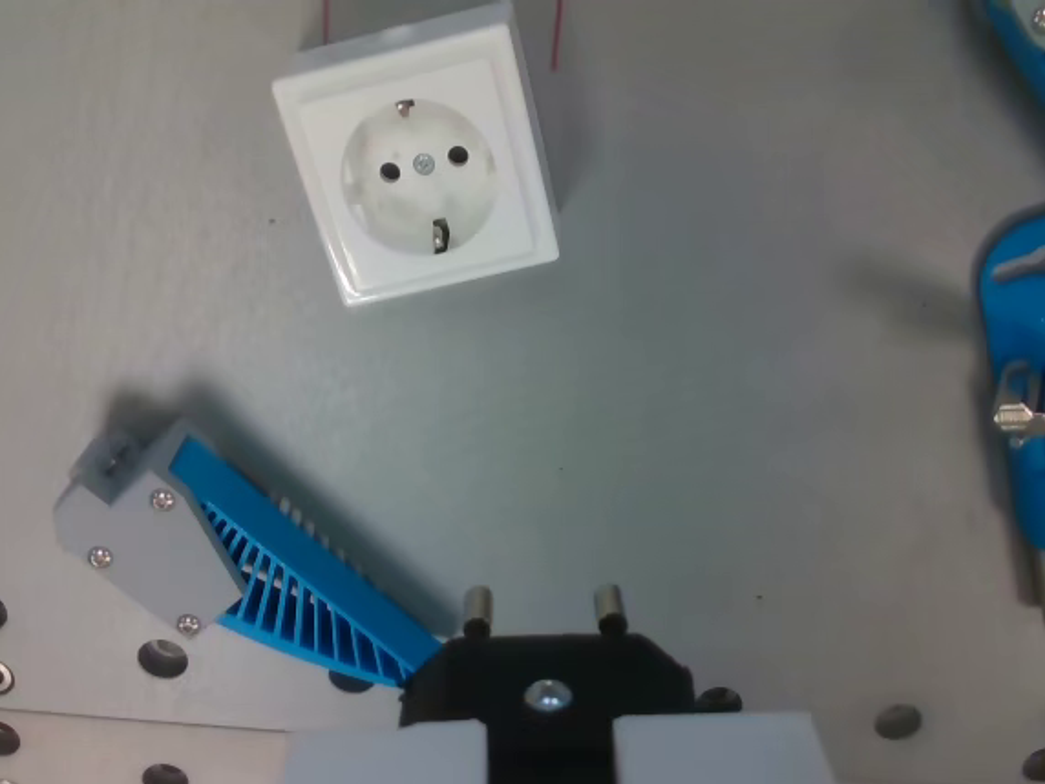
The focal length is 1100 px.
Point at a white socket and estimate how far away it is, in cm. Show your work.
Pixel: (411, 123)
Endpoints: (303, 184), (538, 129)
Size in the image = sqrt((538 - 303)^2 + (184 - 129)^2) = 241 px
True size ≈ 6.2 cm
Depth = focal length * true size / size in the image = 1100 * 6.2 / 241 = 28.3 cm
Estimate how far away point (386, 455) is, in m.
0.379
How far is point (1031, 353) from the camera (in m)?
0.352
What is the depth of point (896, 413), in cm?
37.5
